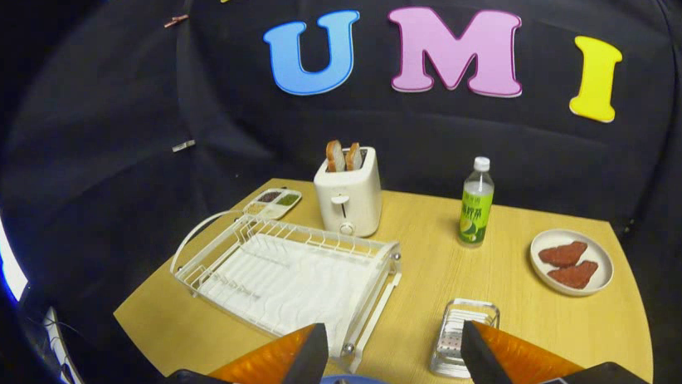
Given point (351, 78) and point (363, 266), return the one farther from the camera.
Answer: point (351, 78)
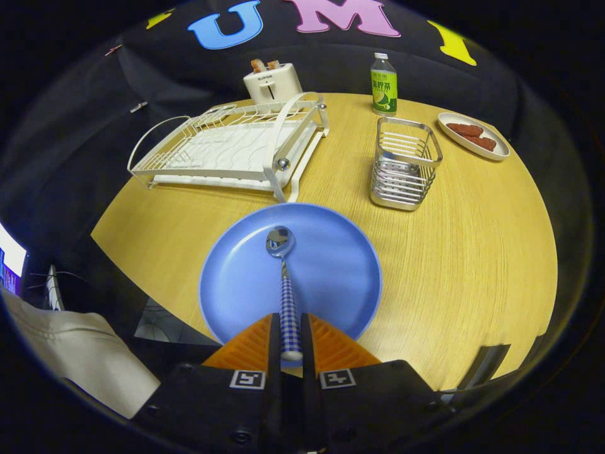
Given point (360, 103) and point (442, 265), return the one farther from the camera.
Answer: point (360, 103)
